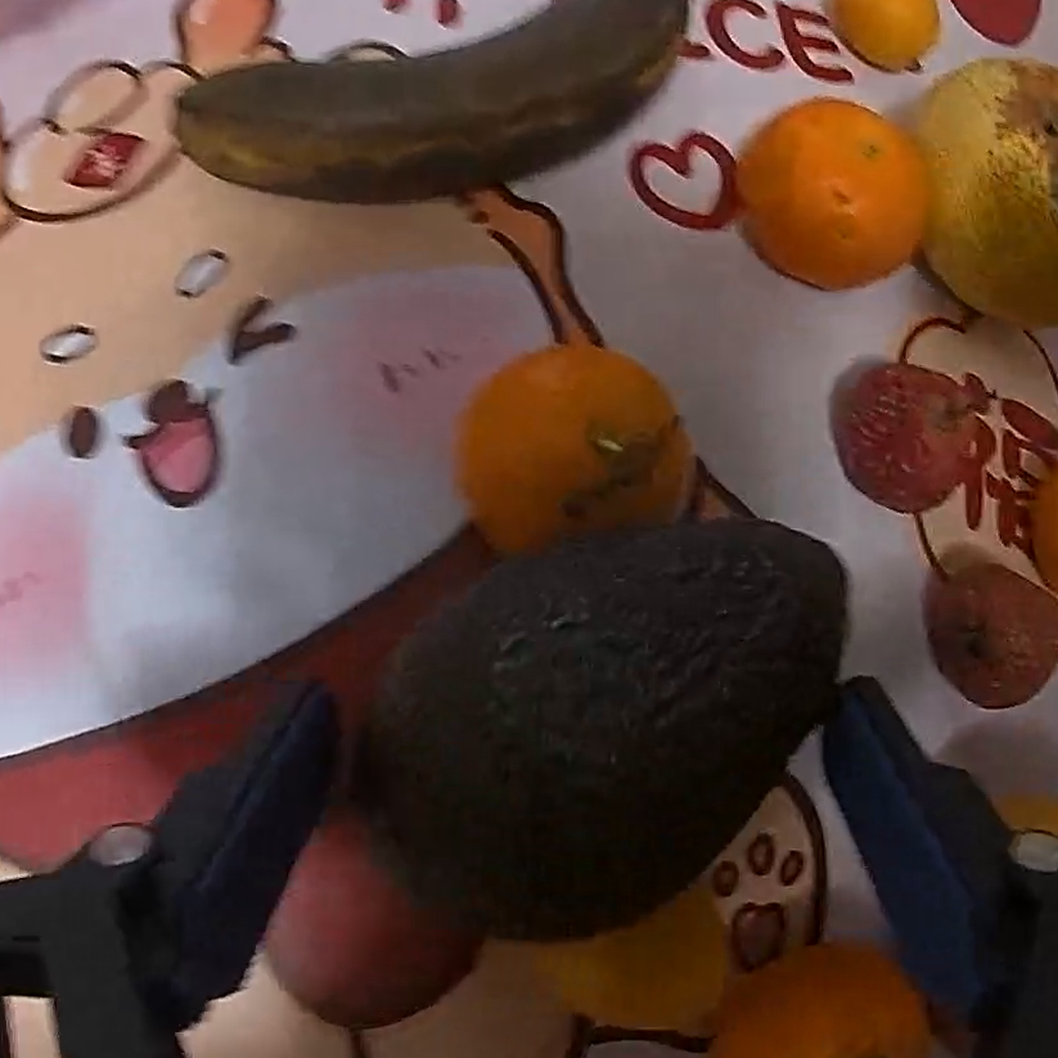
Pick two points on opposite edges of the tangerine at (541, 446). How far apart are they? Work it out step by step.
Actual size ≈ 4.0 cm
Edge pixels: (455, 465), (680, 418)
Size in the image = √((680 - 455)² + (465 - 418)²) = 230 px
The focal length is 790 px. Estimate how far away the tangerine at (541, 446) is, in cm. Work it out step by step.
Distance = focal length × actual size / size in the image = 790 × 4.0 / 230 = 13.7 cm
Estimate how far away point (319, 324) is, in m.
0.151
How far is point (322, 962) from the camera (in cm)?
12.4
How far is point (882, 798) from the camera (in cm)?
8.8
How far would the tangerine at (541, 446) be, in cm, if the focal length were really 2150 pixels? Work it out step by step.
Distance = focal length × actual size / size in the image = 2150 × 4.0 / 230 = 37.4 cm
